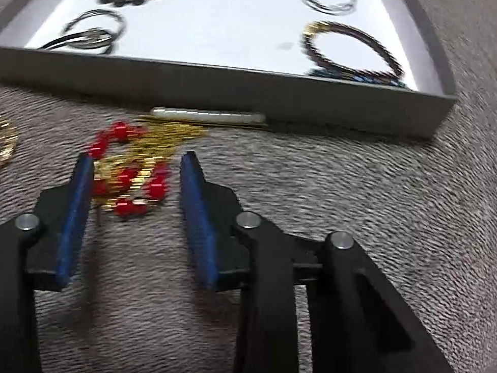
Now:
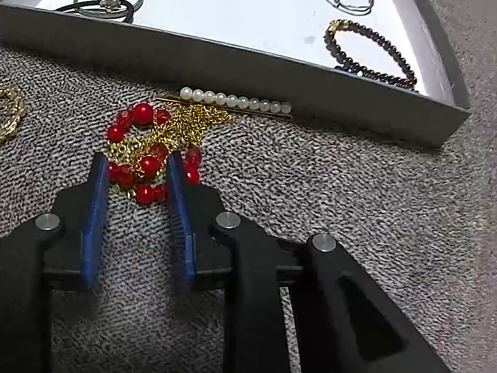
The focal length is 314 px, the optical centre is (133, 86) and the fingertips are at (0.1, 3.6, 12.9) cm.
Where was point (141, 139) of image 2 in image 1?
[119, 157]
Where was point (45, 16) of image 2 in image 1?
[32, 54]
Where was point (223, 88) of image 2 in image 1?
[198, 105]
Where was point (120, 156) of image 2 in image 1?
[99, 172]
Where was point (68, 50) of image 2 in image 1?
[56, 81]
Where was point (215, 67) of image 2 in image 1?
[189, 86]
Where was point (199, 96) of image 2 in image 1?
[172, 114]
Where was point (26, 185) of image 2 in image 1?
[21, 204]
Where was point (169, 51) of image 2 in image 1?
[147, 75]
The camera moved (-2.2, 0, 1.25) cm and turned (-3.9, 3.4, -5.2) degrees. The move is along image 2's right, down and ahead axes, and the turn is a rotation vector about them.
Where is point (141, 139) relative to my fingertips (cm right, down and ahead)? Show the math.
Match in image 1: (119, 157)
Lens distortion: small
With the camera's turn undone = (119, 157) rotated by (3.9, -3.4, 5.2) degrees = (95, 133)
Shift in x = 95 - 141 = -46 px
Pixels from centre = 95 - 133 = -38 px
Depth = (focal length * move right - pixels from centre * move ahead) / shift = (314 * (-2.2) - (-38) * 1.25) / (-46) = (-690.8 - (-47.5)) / (-46) = -643.3 / (-46) = 14.0 cm
Right of the camera = (x - centre x) * depth / focal length = (141 - 133) * 14.0 / 314 = 0.4 cm
Down from the camera = (y - centre y) * depth / focal length = (139 - 86) * 14.0 / 314 = 2.4 cm
Offset = (right, down, depth) - fingertips = (0.4, 2.4, 14.0) - (0.1, 3.6, 12.9) = (0.3, -1.2, 1.1) cm
Between the fingers? maybe
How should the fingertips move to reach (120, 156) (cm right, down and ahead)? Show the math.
Match in image 1: (99, 172)
Lens distortion: small
With the camera's turn undone = (99, 172) rotated by (3.9, -3.4, 5.2) degrees = (74, 146)
Shift in x = 74 - 120 = -46 px
Pixels from centre = 74 - 133 = -59 px
Depth = (focal length * move right - pixels from centre * move ahead) / shift = (314 * (-2.2) - (-59) * 1.25) / (-46) = (-690.8 - (-73.75)) / (-46) = -617.05 / (-46) = 13.4 cm
Right of the camera = (x - centre x) * depth / focal length = (120 - 133) * 13.4 / 314 = -0.6 cm
Down from the camera = (y - centre y) * depth / focal length = (156 - 86) * 13.4 / 314 = 3.0 cm
Offset = (right, down, depth) - fingertips = (-0.6, 3.0, 13.4) - (0.1, 3.6, 12.9) = (-0.7, -0.6, 0.5) cm
Between the fingers? maybe
